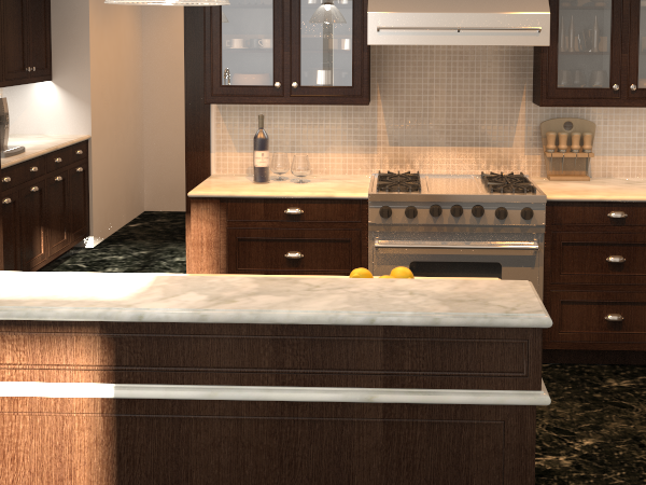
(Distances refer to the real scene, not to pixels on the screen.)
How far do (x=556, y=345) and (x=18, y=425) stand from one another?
3277 millimetres

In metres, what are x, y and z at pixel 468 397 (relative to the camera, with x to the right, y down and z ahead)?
(0.34, 0.35, 2.26)

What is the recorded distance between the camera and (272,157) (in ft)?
17.4

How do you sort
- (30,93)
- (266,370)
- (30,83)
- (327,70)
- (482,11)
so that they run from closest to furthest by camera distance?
(266,370) < (482,11) < (327,70) < (30,83) < (30,93)

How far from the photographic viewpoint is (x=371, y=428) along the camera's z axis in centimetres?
232

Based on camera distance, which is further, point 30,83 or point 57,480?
point 30,83

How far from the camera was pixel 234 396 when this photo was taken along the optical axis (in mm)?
2304

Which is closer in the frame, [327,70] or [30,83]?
[327,70]

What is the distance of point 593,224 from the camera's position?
4.87 meters

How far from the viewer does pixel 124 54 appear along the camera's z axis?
8.41 meters

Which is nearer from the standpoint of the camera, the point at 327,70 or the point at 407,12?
the point at 407,12

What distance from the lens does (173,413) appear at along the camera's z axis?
234cm

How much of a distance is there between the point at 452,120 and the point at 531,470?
3.35 m

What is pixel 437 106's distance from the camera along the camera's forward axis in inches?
213

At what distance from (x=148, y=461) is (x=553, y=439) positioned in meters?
2.32

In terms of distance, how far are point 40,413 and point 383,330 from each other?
2.76 feet

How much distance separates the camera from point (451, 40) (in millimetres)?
4734

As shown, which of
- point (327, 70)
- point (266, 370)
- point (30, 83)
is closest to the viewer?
point (266, 370)

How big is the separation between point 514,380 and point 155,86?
7325mm

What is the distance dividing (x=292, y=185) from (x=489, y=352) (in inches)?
118

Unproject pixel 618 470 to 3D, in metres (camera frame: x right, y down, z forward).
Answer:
(1.18, 0.90, 3.91)

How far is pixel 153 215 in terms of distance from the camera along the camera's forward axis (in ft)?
30.0

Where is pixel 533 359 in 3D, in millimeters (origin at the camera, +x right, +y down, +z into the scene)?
(490, 269, 2248)
